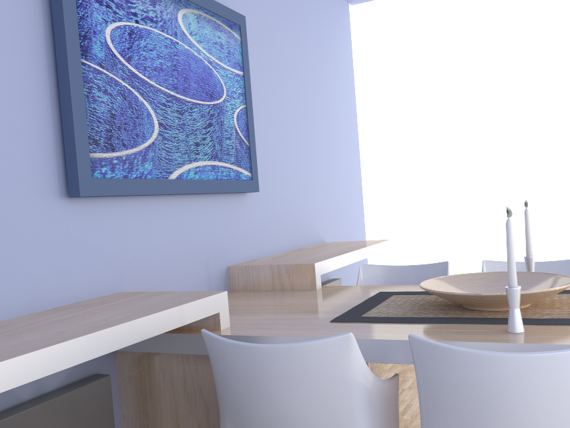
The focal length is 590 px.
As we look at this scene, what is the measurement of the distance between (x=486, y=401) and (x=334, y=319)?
2.47 ft

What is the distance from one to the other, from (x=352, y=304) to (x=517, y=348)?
32.4 inches

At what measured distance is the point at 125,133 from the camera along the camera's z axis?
2175 millimetres

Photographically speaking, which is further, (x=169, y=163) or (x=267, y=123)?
(x=267, y=123)

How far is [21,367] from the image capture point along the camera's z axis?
1.24 metres

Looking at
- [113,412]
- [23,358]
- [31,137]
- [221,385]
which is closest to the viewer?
[23,358]

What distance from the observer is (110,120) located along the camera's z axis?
6.91 ft

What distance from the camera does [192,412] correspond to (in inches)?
79.0

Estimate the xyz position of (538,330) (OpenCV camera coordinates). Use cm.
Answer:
(69, 32, 160)

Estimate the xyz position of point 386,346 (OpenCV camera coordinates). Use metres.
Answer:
(0.28, 0.37, 1.64)

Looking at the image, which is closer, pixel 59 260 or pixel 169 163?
pixel 59 260

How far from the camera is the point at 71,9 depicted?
6.46ft

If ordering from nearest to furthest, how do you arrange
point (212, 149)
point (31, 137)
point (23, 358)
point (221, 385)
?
point (23, 358) < point (221, 385) < point (31, 137) < point (212, 149)

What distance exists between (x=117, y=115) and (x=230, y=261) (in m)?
1.02

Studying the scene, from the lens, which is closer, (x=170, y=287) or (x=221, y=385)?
(x=221, y=385)

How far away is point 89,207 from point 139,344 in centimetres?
51

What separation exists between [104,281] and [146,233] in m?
0.30

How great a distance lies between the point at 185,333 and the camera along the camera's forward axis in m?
1.94

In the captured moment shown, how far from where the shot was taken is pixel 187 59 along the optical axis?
2570 millimetres

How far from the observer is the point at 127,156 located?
217 centimetres

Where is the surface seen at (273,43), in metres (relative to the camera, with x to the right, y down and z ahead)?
(-0.06, -1.01, 3.51)

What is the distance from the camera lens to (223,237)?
2.87m

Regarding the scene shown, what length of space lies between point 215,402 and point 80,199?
0.83 metres
